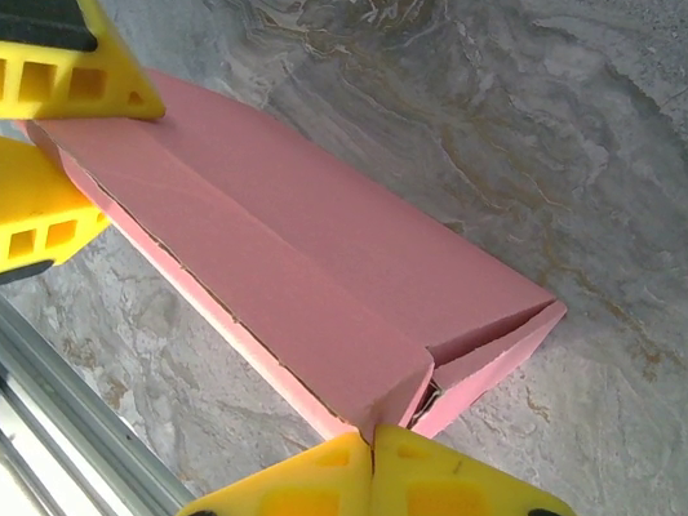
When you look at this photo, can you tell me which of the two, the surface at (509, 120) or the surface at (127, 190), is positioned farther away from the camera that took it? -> surface at (509, 120)
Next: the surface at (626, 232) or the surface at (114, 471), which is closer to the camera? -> surface at (626, 232)
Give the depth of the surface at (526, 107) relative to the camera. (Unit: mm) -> 224
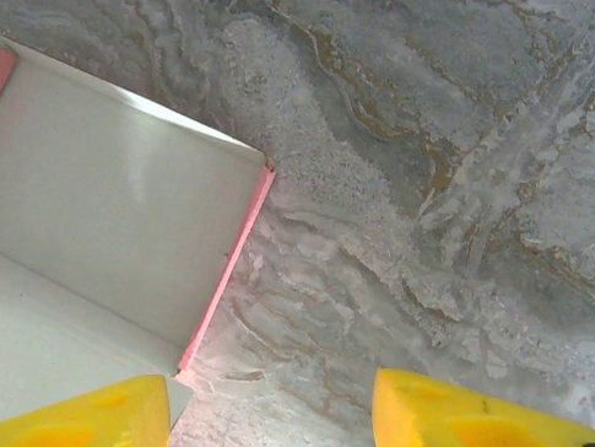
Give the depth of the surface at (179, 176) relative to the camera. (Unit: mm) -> 300
